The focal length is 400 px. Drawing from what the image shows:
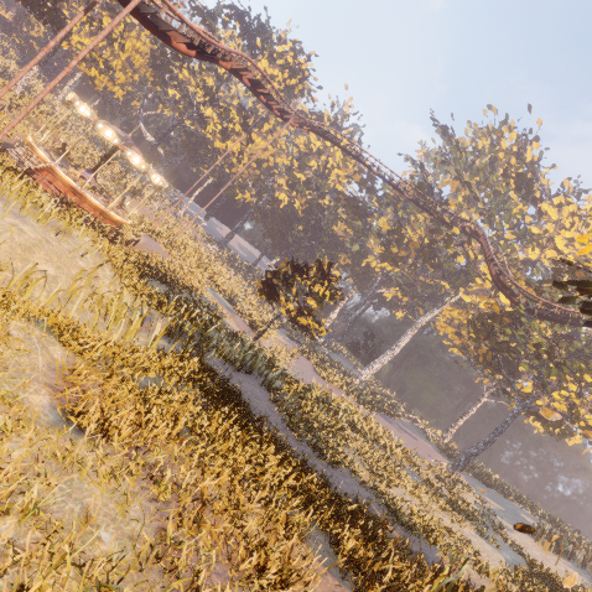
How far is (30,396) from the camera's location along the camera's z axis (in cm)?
635

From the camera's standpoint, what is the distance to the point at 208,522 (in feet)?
18.9

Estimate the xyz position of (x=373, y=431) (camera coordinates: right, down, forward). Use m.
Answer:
(4.23, 7.41, 22.40)

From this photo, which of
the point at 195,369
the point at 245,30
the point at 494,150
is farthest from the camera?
the point at 494,150

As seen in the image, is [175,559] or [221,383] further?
[221,383]

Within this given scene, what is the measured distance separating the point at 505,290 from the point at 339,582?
27630 mm

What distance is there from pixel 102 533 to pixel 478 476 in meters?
40.5

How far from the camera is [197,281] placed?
28.1m

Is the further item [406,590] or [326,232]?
[326,232]

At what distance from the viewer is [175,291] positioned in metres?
23.4

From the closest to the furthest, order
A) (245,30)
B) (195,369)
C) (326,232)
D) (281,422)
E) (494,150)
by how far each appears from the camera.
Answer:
(195,369), (281,422), (245,30), (494,150), (326,232)

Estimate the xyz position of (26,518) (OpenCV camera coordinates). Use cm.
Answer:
(-286, 235, 423)

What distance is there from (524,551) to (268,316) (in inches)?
1177

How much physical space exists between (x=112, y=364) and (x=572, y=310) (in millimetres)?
29136

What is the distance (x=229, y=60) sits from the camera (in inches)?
765

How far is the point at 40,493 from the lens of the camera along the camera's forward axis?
4.80 metres

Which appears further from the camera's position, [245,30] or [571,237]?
[245,30]

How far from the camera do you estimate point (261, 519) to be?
7162 millimetres

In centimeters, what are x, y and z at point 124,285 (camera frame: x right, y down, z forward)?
(-692, -46, 1572)

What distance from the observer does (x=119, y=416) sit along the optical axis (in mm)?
7202

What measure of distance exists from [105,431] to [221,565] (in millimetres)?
2986

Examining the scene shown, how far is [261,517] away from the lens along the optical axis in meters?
7.24

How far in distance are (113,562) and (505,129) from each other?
59.9 metres
